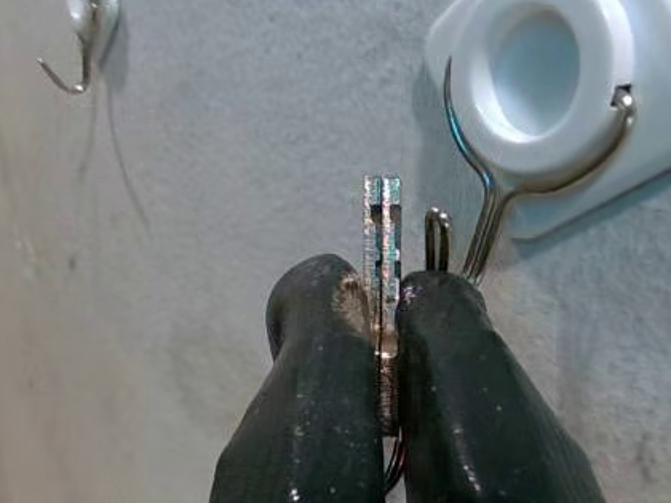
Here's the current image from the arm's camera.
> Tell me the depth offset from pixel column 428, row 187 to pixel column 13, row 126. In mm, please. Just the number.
310
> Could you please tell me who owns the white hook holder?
I can't tell from the photo
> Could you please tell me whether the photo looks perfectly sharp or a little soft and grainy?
A little soft and grainy
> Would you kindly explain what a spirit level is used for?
A spirit level is used to check whether a surface is perfectly horizontal or vertical.
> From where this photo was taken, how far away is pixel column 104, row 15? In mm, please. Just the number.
252
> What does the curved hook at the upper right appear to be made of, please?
Shiny metal wire
